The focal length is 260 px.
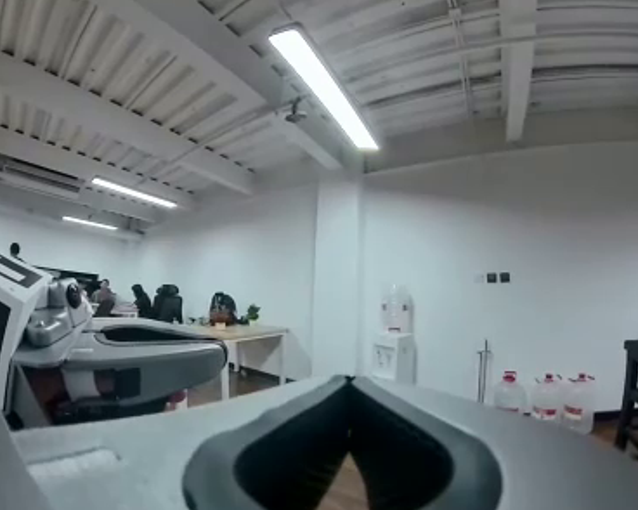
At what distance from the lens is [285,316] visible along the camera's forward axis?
10.392ft

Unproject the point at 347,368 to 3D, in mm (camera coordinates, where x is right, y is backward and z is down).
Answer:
(265, -2423, 1111)

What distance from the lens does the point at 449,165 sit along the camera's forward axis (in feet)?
7.57

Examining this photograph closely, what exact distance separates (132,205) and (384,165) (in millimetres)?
5021

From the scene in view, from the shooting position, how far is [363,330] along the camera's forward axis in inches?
99.89

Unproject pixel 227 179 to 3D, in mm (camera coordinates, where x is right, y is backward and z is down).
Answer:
(-1232, -3403, -1007)

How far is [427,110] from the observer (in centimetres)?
213.6

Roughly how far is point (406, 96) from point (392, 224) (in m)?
1.22

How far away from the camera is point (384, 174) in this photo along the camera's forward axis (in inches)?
105.51

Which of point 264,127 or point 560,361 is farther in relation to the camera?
point 264,127

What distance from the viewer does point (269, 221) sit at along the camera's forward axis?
3497mm

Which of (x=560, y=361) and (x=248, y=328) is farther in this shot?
(x=248, y=328)

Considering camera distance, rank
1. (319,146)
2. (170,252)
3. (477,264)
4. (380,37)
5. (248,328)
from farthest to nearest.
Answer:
1. (170,252)
2. (248,328)
3. (319,146)
4. (477,264)
5. (380,37)

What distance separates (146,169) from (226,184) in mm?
1394

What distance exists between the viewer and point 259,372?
10.923ft

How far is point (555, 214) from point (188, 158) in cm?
387.9

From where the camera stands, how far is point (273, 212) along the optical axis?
137.19 inches

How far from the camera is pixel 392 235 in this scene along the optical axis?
255.9 centimetres

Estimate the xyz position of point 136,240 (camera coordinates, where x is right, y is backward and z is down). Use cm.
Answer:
(-404.8, -527.1, -32.3)

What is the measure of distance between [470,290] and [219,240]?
140.46 inches

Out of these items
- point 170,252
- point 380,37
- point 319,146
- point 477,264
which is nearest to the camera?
point 380,37

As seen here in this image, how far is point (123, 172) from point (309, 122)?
321.0 centimetres
